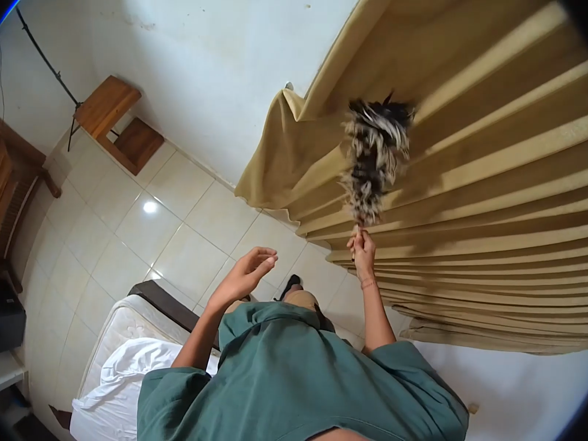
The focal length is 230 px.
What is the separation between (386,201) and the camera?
626 millimetres

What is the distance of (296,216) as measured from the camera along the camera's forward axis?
1.505m

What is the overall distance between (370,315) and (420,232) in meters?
0.355

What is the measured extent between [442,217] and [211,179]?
4.647ft

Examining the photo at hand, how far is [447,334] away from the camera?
1270 millimetres

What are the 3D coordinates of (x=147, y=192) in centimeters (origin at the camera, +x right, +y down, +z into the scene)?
(-106.0, -20.1, 137.6)

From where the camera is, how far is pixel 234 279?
1.323 feet

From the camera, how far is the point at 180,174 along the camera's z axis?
1.463 meters

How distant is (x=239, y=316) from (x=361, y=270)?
14.03 inches

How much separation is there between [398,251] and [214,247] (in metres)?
1.099

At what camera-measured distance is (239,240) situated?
1485 millimetres

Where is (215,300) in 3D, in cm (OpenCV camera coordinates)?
(-14.3, 14.8, 38.0)

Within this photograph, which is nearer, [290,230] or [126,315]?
[126,315]

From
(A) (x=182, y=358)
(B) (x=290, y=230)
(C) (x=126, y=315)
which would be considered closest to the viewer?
(A) (x=182, y=358)

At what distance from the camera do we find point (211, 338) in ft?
1.272

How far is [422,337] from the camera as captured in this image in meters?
1.632

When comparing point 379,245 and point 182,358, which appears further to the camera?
point 379,245

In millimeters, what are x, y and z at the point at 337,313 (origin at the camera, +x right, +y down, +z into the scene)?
(300, 642, 1452)

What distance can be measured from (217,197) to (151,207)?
518mm

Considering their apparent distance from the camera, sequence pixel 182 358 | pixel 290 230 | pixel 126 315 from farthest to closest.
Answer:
pixel 290 230
pixel 126 315
pixel 182 358

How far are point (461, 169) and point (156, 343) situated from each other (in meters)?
1.242

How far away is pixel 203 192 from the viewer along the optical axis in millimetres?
1483
